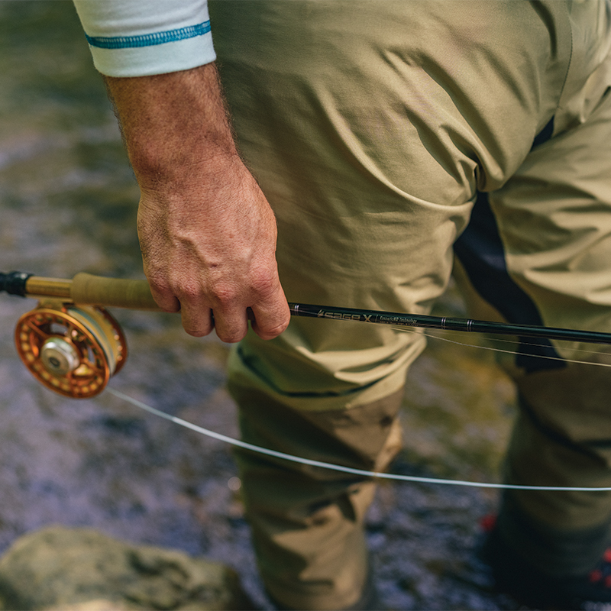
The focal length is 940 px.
How much jaw opening does the cork rod grip require in cm? Digits only.
2.2
How far should the jaws open to grab the reel spool in cm? Digits only.
9.2
What is the longest dimension of the shirt sleeve cuff in cm? Digits only.
7.7
Which is farther away in this picture, the cork rod grip or the shirt sleeve cuff?
cork rod grip
